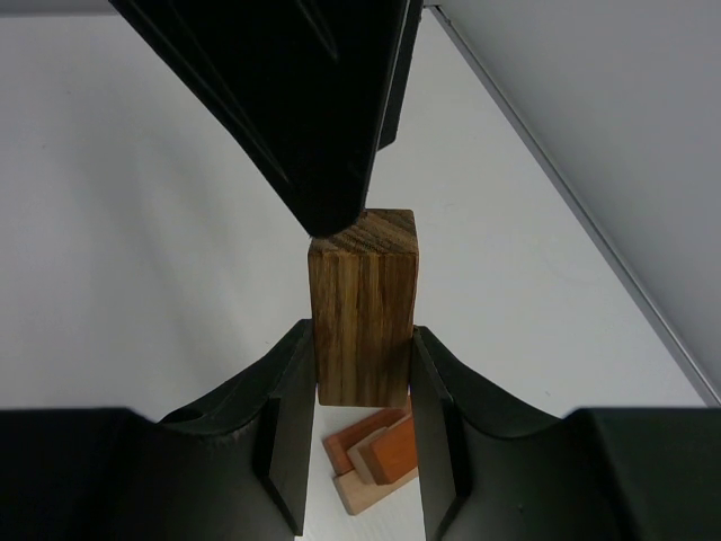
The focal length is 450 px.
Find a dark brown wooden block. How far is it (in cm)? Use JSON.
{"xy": [364, 267], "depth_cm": 11.7}
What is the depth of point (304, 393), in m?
0.115
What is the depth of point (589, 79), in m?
0.592
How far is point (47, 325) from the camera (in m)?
0.334
